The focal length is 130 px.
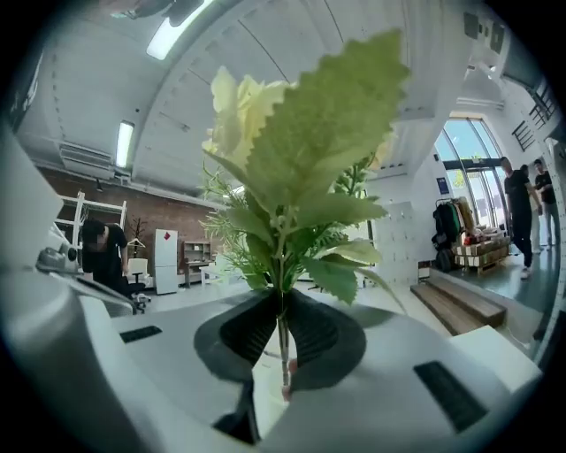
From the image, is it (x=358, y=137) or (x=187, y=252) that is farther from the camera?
(x=187, y=252)

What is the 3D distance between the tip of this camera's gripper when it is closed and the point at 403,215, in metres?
3.326

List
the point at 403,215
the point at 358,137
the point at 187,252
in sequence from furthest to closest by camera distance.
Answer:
the point at 187,252 → the point at 403,215 → the point at 358,137

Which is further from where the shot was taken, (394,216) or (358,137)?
(394,216)

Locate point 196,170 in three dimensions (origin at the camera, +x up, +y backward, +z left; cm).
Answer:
(126.0, -265.9, 198.1)

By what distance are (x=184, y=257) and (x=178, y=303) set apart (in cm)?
173.0

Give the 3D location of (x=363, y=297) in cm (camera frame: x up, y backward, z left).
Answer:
(-135.0, -206.2, -150.5)

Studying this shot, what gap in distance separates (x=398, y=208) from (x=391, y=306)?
6.409 ft

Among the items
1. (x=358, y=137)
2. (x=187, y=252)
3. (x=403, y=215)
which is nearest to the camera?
(x=358, y=137)

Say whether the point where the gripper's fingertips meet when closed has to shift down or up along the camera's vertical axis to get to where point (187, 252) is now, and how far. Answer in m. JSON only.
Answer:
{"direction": "down", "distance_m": 0.743}

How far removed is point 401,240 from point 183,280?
549.2cm

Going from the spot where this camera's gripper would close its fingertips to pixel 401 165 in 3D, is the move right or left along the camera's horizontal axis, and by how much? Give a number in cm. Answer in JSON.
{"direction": "right", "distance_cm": 305.5}

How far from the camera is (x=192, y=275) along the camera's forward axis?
128.10 inches

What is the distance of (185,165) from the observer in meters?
2.398

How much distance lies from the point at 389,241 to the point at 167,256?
4.881m

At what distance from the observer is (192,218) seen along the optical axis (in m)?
3.613

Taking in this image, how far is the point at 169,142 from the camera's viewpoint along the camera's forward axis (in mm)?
1669

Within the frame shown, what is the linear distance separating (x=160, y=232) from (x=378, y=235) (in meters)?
4.777

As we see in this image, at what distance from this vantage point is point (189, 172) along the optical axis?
2713mm

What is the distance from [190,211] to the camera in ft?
11.738

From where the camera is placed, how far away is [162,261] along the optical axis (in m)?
2.344

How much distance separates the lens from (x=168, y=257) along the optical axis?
8.105 feet

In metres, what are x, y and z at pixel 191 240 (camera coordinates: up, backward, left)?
(-0.463, -3.516, 2.704)

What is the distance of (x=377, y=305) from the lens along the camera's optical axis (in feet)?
5.463

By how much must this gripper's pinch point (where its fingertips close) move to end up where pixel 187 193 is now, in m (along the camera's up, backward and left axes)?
(1.078, -3.658, 3.105)

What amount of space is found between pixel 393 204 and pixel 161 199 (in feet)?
18.616
